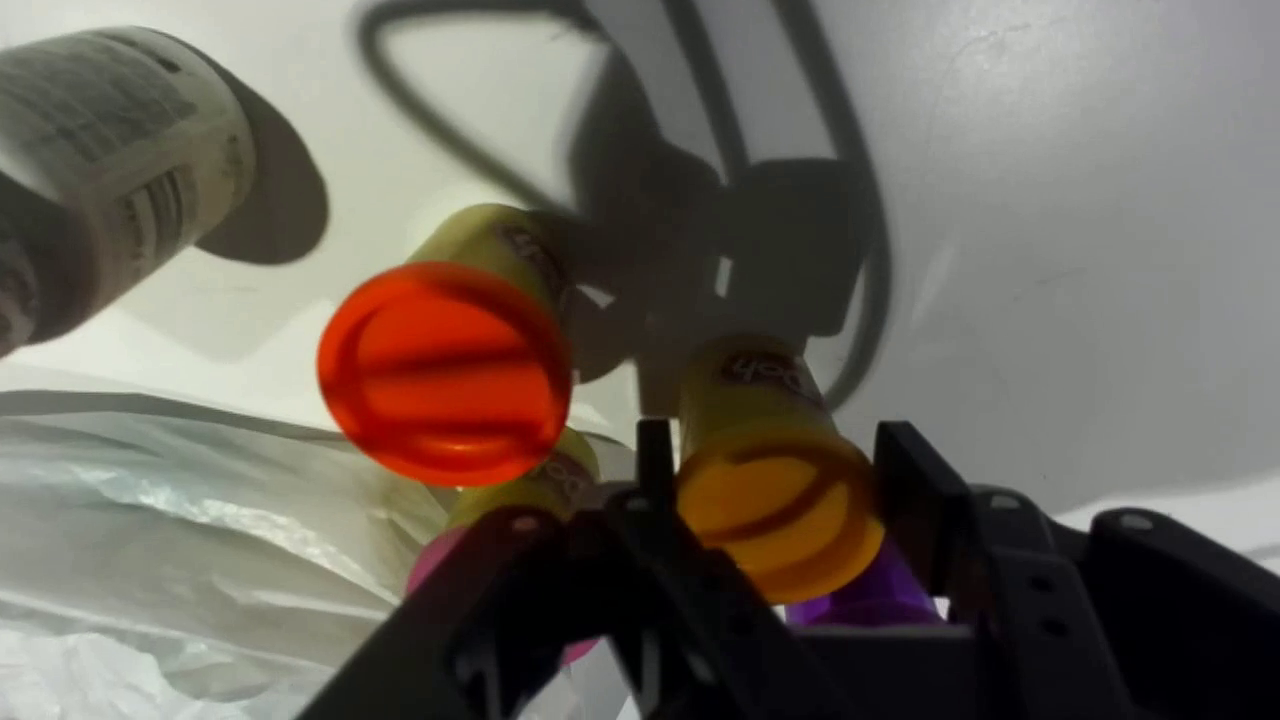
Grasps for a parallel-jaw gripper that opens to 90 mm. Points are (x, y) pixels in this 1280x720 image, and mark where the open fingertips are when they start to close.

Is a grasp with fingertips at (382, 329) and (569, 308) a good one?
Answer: No

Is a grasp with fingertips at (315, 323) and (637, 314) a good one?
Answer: Yes

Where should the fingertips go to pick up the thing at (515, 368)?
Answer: [[321, 253], [614, 385]]

